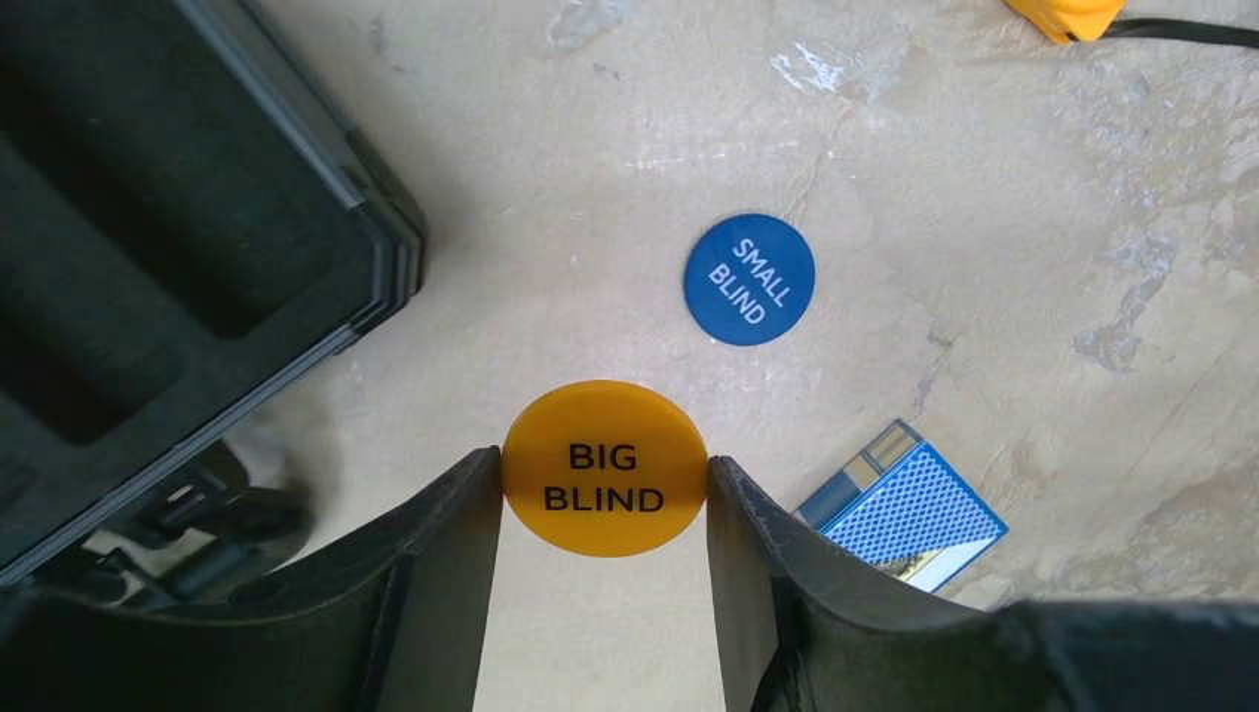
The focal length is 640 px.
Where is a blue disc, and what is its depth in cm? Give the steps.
Pixel: (749, 281)
Edge pixels: (749, 214), (749, 344)
Size in the image = 344 - 214 = 130 px
Actual size ≈ 4.8 cm
Distance from the camera = focal length · actual size / size in the image = 640 · 4.8 / 130 = 23.6 cm
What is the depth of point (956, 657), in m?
0.039
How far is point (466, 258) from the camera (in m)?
0.223
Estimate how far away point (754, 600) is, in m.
0.082
